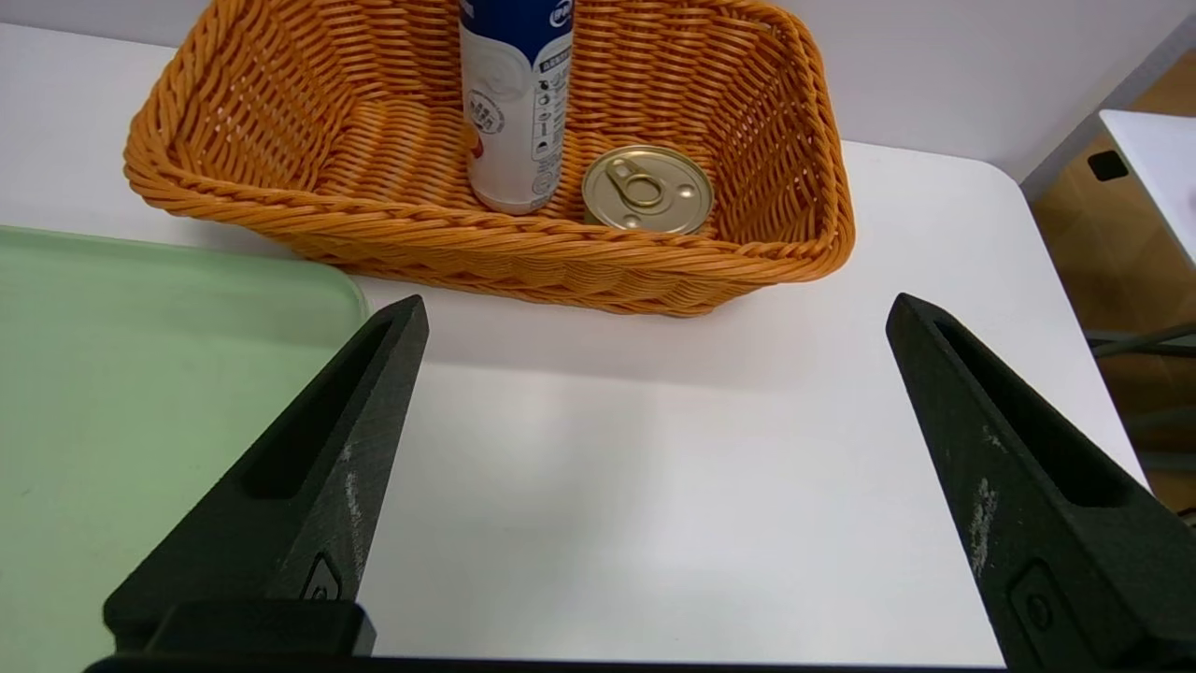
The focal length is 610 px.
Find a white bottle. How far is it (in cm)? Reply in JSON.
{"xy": [518, 104], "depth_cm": 27.2}
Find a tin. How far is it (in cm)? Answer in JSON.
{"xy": [647, 189], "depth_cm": 31.5}
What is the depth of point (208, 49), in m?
0.265
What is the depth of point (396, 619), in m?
0.241
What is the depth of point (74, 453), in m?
0.256
